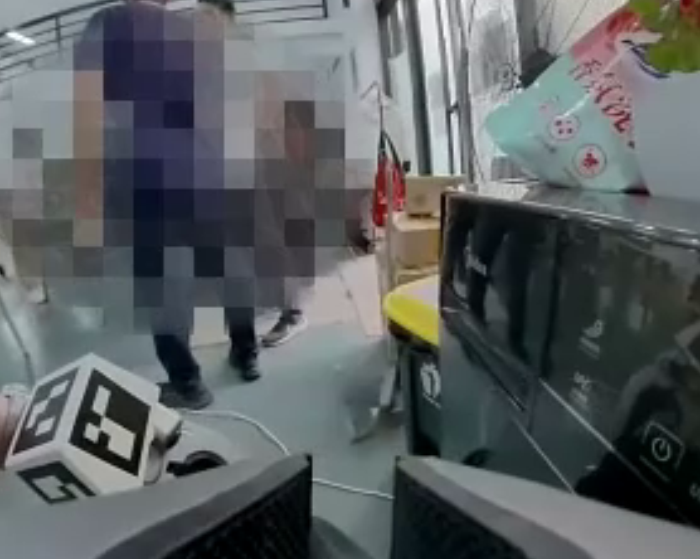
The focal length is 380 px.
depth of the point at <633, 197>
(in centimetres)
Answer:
The point at <633, 197> sits about 19.1 centimetres away.
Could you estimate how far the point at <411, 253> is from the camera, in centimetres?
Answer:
Its depth is about 130.8 centimetres.
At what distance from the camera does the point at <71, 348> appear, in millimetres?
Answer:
Estimated at 2040 millimetres.
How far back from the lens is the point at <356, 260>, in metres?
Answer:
I'd say 3.199 metres.
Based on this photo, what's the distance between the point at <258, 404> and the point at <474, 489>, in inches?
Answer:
The distance is about 58.3 inches.
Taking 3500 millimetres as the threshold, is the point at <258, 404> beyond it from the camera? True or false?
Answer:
false
